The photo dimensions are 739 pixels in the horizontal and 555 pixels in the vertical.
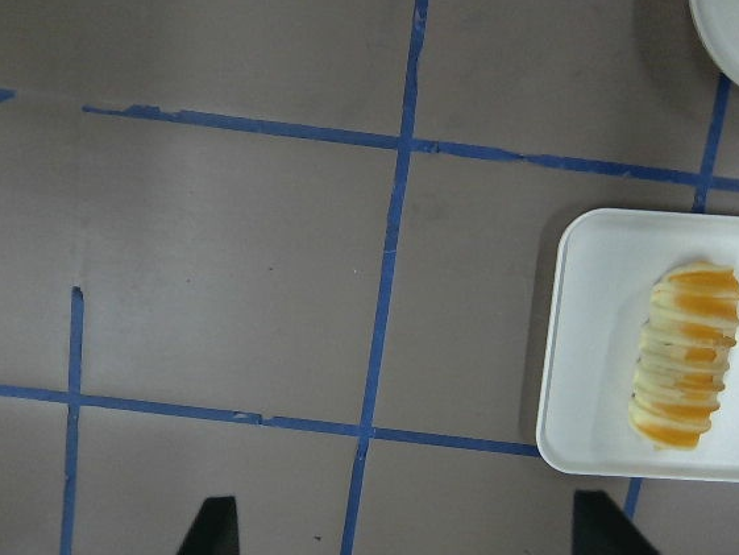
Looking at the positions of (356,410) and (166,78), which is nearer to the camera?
(166,78)

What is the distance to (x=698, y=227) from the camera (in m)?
0.49

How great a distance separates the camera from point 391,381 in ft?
1.67

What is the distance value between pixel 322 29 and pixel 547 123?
0.19 m

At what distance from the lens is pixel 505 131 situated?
1.562 feet

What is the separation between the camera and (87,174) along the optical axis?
475 mm

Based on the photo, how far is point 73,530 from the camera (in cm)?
52.7

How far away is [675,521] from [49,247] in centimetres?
58.0

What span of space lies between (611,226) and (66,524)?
527 millimetres

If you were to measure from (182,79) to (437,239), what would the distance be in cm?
23.2

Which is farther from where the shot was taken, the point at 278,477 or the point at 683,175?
the point at 278,477

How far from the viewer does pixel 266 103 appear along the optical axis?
0.47 meters

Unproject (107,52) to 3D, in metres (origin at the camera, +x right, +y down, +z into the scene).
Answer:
(-0.198, -0.170, 0.459)

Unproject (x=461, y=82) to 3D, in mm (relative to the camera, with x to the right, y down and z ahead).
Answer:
(71, -149, 469)

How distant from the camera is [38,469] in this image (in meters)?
0.52

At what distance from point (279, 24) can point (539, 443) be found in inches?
15.52

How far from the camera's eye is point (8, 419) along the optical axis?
0.51m

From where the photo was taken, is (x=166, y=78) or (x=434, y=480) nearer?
(x=166, y=78)

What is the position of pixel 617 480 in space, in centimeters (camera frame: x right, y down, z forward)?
(21.5, 17.6, 52.8)

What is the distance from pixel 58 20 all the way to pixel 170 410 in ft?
1.04

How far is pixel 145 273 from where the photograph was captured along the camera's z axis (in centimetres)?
48.9
